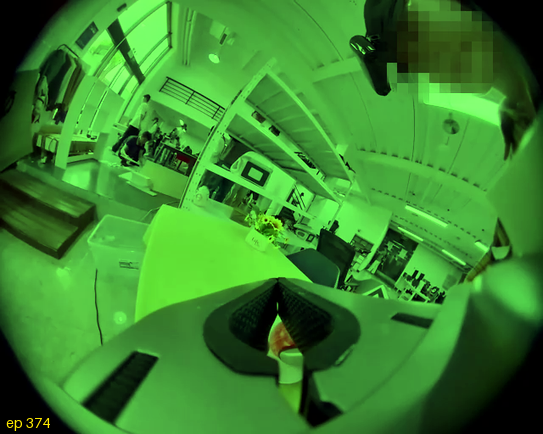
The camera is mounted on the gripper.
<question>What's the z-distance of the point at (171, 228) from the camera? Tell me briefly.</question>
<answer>39 centimetres.</answer>
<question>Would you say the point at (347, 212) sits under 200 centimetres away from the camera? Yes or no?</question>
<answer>no</answer>
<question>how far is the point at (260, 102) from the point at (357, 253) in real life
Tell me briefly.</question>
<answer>Estimated: 527 centimetres.</answer>
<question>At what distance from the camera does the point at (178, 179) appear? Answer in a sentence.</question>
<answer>The camera is 173 centimetres from the point at (178, 179).</answer>
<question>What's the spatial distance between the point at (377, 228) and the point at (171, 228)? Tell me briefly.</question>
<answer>About 573 centimetres apart.</answer>
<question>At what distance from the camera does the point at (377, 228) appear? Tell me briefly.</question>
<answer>Approximately 410 centimetres.</answer>
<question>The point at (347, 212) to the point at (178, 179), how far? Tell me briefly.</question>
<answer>564 centimetres or so.</answer>
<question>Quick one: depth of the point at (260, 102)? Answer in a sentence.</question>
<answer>That's 109 centimetres.</answer>
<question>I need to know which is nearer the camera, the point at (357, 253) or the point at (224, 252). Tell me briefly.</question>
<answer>The point at (224, 252), by the look of it.</answer>
